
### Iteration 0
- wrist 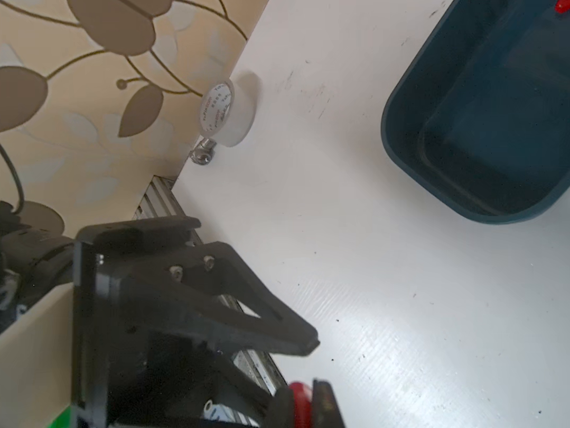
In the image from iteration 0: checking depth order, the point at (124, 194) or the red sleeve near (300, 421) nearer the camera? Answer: red sleeve near (300, 421)
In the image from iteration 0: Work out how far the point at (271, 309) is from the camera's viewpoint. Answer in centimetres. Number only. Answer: 15.4

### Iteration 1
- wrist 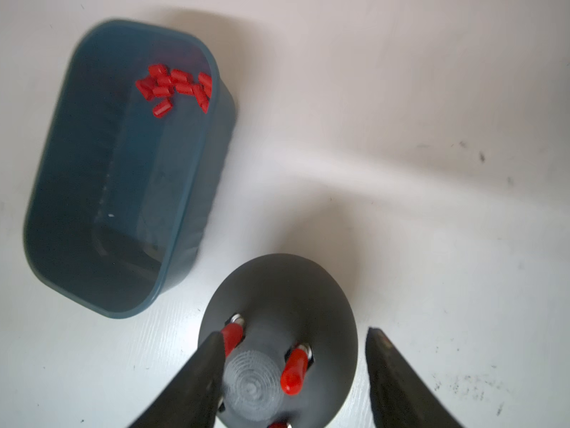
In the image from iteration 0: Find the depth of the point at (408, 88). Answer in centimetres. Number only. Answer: 33.3
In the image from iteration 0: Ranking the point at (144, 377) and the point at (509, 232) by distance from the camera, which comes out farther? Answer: point at (509, 232)
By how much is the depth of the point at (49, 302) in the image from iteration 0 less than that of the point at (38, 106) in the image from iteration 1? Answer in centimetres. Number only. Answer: 18.8
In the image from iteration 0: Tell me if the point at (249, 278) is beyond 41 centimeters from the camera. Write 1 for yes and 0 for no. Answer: 0
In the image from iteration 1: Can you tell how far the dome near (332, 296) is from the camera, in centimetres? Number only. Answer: 16.5
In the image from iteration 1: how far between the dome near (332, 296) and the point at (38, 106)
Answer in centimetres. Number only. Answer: 45.3
